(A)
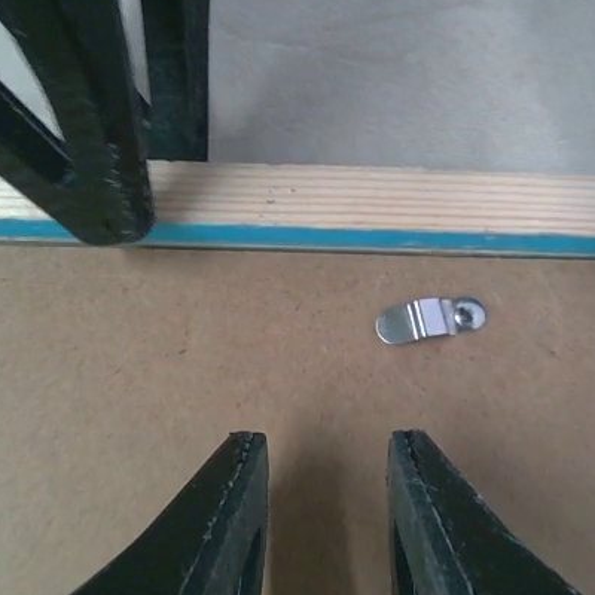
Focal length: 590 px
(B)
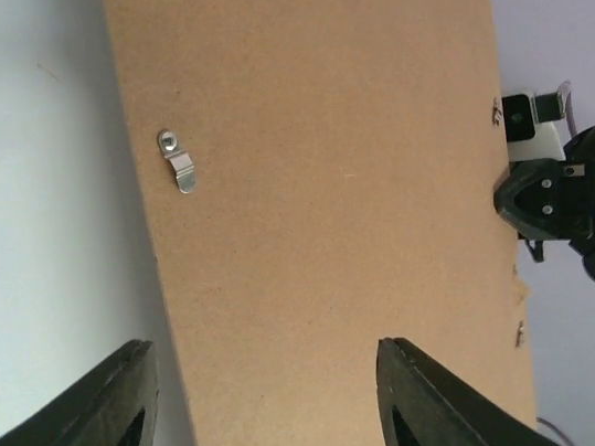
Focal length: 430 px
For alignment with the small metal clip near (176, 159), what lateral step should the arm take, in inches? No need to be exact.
Best guess: 1 inch left.
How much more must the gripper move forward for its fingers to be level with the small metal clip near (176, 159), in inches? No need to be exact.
2 inches more.
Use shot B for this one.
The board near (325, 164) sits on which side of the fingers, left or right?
Right, I think.
